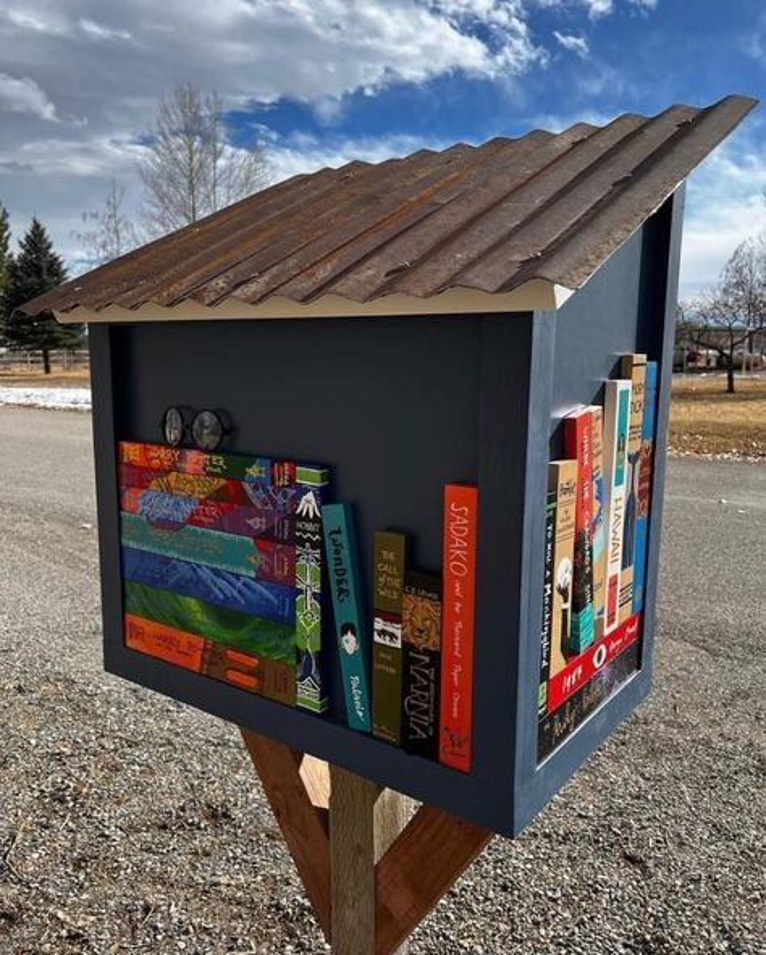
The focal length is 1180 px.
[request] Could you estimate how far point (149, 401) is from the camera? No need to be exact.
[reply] Approximately 1.37 metres.
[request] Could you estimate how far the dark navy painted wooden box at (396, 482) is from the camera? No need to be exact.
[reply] Approximately 1.15 metres.
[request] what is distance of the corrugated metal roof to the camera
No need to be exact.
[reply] Approximately 1.19 metres.
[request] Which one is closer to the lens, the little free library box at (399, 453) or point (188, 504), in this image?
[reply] The little free library box at (399, 453).
